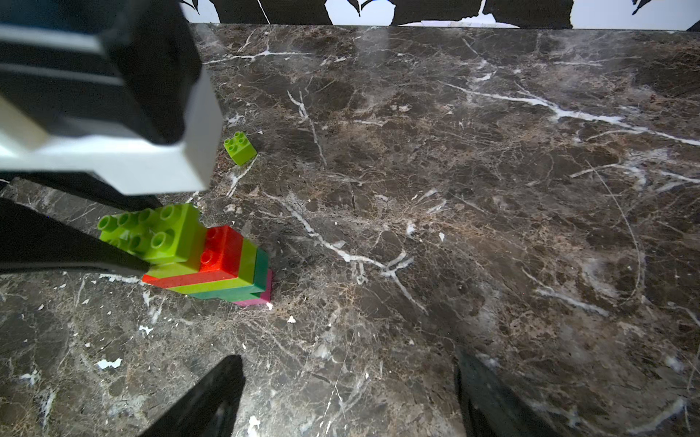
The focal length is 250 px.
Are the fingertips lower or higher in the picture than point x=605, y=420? higher
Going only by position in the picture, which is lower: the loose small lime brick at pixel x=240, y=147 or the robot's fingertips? the robot's fingertips
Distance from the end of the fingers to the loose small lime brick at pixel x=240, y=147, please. 31.4 centimeters
